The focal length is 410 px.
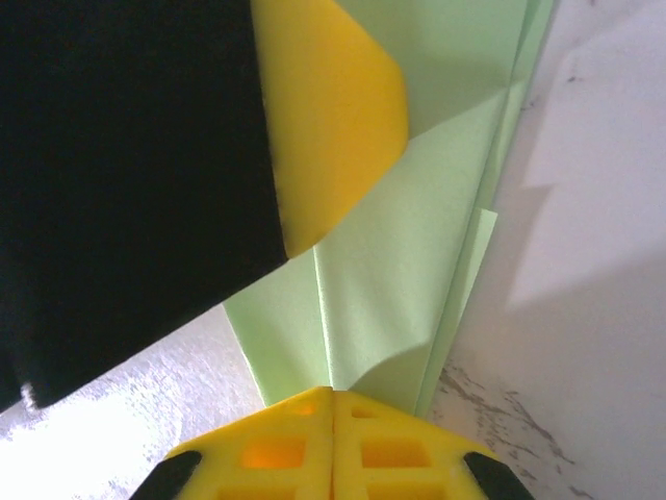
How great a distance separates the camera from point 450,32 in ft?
0.24

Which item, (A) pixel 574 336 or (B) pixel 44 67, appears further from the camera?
(A) pixel 574 336

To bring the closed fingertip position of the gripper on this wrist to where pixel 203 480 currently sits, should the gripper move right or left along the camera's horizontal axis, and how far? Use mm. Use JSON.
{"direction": "left", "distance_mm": 19}

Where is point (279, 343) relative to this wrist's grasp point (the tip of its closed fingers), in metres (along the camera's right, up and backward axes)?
(-0.014, 0.014, -0.010)

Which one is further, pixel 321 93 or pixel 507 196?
pixel 507 196

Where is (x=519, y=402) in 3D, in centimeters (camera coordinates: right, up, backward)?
(3.4, -2.7, -7.4)

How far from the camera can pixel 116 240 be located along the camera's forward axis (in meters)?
0.04

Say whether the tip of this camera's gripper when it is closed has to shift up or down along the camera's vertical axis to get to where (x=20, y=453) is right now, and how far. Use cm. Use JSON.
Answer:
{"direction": "down", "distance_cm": 5.6}

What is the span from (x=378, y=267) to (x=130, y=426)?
0.11 meters

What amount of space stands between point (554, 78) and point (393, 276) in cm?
4.5

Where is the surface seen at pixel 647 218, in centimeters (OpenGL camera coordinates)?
(4.8, 0.5, -6.2)

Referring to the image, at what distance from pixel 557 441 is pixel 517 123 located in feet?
0.18

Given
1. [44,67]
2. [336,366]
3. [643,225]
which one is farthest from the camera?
[336,366]

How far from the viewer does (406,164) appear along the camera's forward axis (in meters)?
0.08

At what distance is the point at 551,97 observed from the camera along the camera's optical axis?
0.07 meters

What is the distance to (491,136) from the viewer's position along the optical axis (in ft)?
0.24

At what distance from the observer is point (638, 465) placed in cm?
6.6

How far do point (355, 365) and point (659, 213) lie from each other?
0.06 metres

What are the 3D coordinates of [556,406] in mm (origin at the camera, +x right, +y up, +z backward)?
(39, -27, -71)

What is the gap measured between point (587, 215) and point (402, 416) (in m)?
0.05

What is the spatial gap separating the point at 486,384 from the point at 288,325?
4.7cm

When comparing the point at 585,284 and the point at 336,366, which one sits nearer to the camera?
the point at 585,284

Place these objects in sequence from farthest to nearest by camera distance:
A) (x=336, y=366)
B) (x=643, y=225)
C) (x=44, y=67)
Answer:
(x=336, y=366) > (x=643, y=225) > (x=44, y=67)

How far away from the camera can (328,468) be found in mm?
61

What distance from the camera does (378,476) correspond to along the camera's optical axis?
58 mm

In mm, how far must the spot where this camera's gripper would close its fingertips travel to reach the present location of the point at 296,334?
20

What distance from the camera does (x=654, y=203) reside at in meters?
0.06
